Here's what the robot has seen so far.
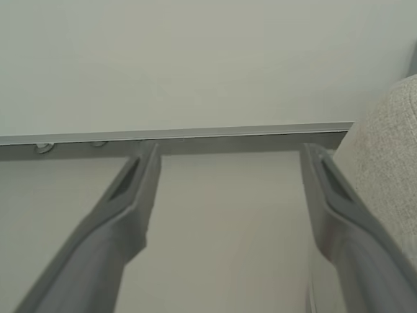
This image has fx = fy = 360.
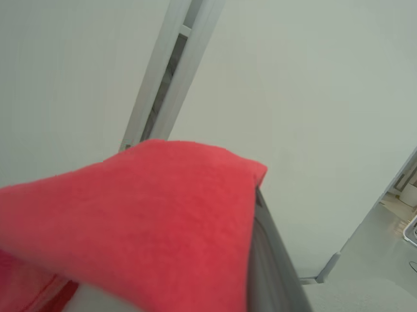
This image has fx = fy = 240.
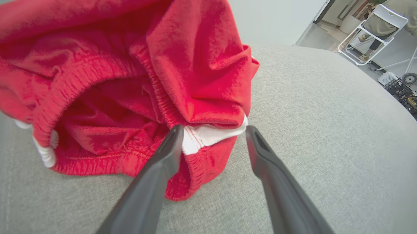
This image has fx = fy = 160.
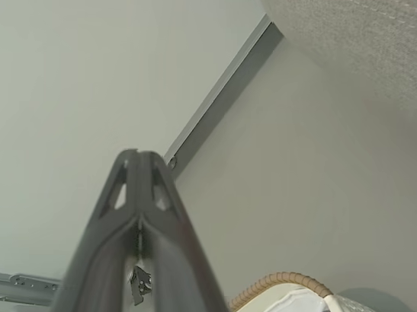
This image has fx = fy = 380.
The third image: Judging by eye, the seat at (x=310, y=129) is 24.4 cm from the camera.
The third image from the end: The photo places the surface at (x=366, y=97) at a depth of 66.4 cm.
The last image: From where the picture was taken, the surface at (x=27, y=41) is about 54.0 cm away.
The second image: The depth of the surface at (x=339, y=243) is 105.0 cm.
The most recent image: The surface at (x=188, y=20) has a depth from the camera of 62.9 cm.
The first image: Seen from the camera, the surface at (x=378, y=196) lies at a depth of 20.5 cm.
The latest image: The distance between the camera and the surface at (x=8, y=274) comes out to 82.2 cm.
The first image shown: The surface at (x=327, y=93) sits 53.6 cm from the camera.
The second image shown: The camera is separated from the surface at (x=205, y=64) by 47.4 cm.
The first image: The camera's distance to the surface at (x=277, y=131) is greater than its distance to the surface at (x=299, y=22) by 13.4 cm.
